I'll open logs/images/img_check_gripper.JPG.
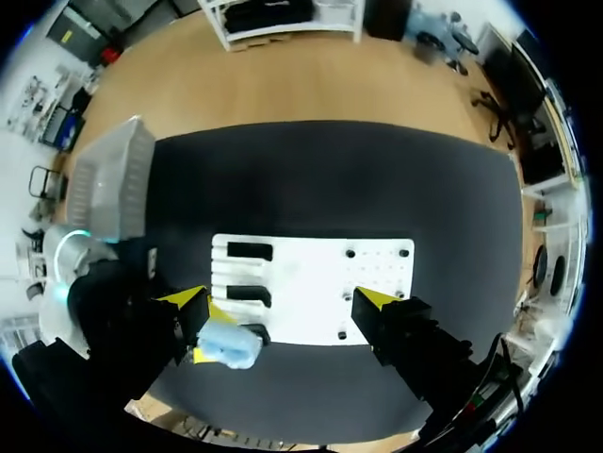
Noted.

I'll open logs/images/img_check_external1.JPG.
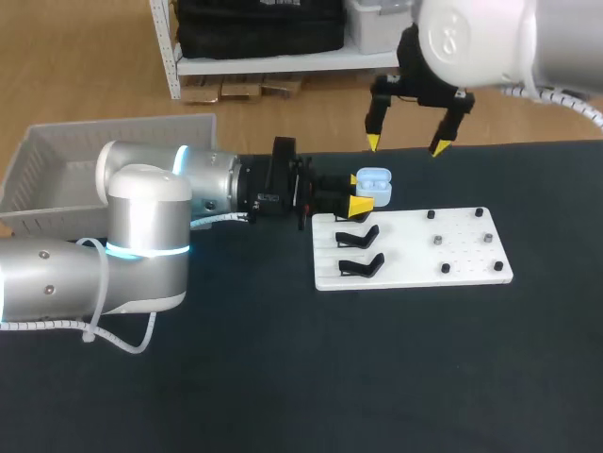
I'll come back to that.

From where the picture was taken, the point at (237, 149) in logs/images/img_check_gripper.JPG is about 0.300 meters away.
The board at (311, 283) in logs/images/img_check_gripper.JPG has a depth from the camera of 0.260 meters.
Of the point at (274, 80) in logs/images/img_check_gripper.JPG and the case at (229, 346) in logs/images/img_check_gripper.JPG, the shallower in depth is the case at (229, 346) in logs/images/img_check_gripper.JPG.
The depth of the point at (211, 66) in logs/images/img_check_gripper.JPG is 1.250 meters.
